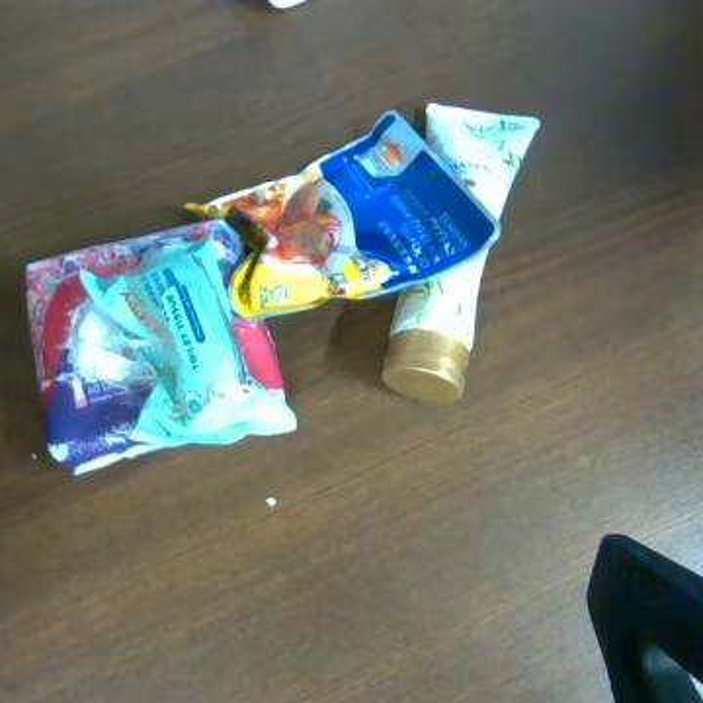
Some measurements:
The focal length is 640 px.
the crinkled plastic packet near x=362, y=225 lateral position vs fingertips (centimetres; positive means left): -5
the crinkled plastic packet near x=362, y=225 along-axis offset from fingertips (centimetres): 32
